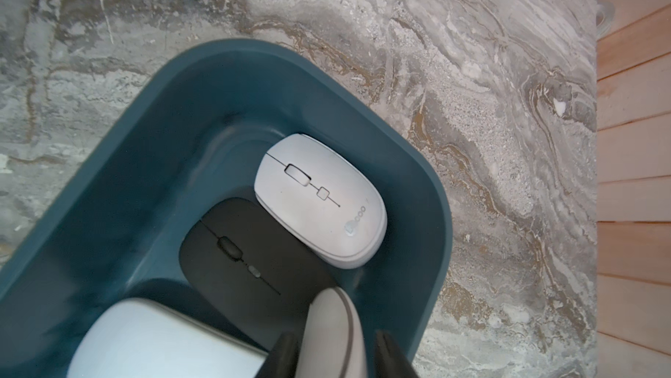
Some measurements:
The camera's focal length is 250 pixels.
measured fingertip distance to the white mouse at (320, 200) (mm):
83
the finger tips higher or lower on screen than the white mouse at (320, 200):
lower
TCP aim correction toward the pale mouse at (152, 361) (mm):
left 95, down 35
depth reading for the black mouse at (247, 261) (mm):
146
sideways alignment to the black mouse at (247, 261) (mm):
left 55
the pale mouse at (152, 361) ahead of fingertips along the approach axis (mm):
16
